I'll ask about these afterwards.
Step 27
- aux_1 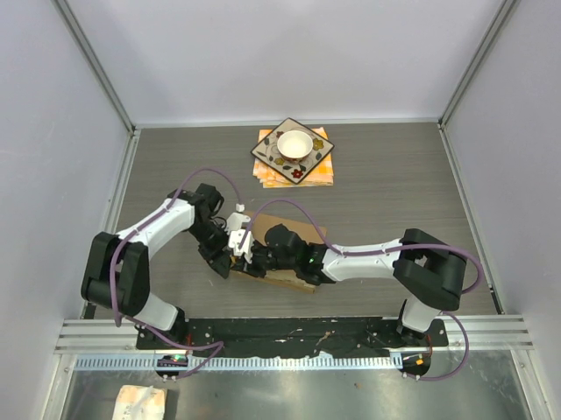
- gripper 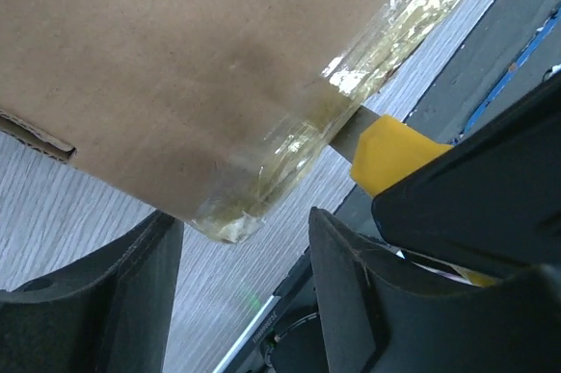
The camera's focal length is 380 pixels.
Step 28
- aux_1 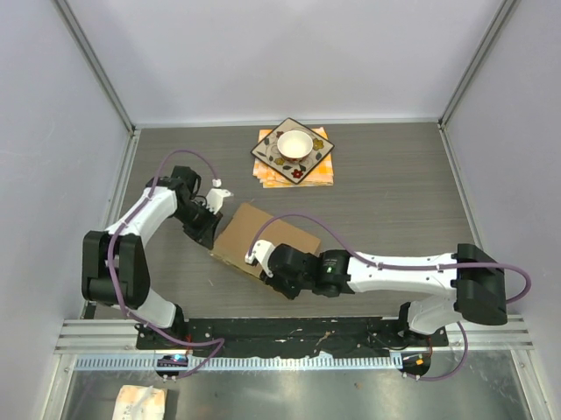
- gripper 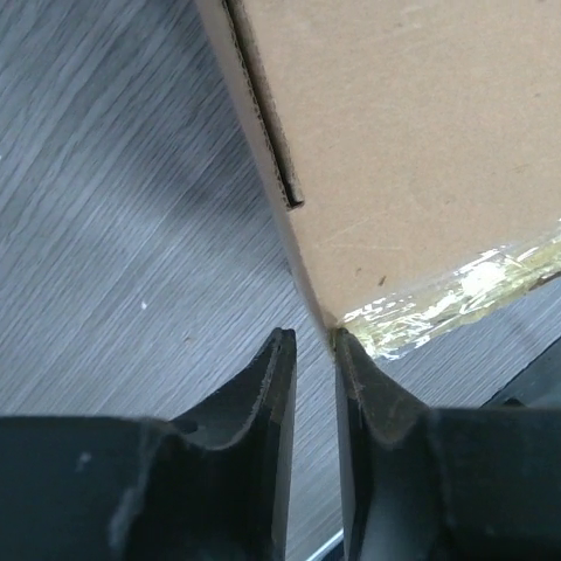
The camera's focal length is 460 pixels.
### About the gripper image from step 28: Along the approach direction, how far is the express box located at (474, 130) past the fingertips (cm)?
Approximately 2.4 cm

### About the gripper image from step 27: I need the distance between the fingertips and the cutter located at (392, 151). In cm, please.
Approximately 6.2 cm

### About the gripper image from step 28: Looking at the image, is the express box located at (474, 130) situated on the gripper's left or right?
Right

